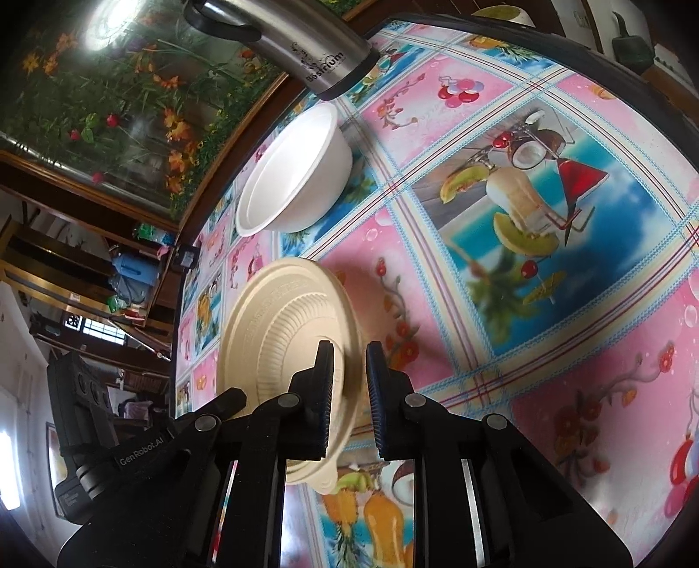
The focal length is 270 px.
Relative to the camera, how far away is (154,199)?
1.195 metres

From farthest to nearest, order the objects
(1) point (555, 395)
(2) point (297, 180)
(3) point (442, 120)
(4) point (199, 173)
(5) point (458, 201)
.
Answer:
(4) point (199, 173)
(2) point (297, 180)
(3) point (442, 120)
(5) point (458, 201)
(1) point (555, 395)

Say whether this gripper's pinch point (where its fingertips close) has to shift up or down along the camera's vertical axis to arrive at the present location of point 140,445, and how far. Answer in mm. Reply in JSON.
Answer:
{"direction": "down", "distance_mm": 45}

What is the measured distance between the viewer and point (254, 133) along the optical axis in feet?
3.348

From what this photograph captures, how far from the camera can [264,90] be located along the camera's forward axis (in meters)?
0.912

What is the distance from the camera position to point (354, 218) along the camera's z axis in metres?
0.210

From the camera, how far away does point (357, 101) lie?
277 millimetres

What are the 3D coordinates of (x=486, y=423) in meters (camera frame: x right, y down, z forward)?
(0.043, 0.042, 0.066)

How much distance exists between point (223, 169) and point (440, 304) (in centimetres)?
130.4

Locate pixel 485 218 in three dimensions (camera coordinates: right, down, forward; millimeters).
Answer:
(77, -37, 132)

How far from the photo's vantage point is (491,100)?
143mm

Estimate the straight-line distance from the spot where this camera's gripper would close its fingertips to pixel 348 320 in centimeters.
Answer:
2.0

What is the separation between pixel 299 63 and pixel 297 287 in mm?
313

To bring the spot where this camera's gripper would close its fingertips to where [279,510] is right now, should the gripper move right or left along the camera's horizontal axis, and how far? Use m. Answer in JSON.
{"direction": "left", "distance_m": 0.017}

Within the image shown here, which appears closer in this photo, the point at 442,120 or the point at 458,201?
the point at 458,201

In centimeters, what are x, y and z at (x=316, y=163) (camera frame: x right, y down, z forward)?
(-2.0, -8.6, 17.4)

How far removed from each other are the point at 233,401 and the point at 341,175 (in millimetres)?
195

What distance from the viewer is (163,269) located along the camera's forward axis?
137.9 centimetres

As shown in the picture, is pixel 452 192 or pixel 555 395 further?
pixel 452 192

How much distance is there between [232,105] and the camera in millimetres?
941

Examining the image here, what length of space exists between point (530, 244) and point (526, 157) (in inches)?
2.23

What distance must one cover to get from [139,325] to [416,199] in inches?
93.25

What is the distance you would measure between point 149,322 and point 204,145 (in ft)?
5.107

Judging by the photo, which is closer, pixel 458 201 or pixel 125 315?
pixel 458 201

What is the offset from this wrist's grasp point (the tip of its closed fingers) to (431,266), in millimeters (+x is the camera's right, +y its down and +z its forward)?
(48, -47, 20)

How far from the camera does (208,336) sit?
0.375 meters

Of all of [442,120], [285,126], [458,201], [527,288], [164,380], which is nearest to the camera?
[527,288]
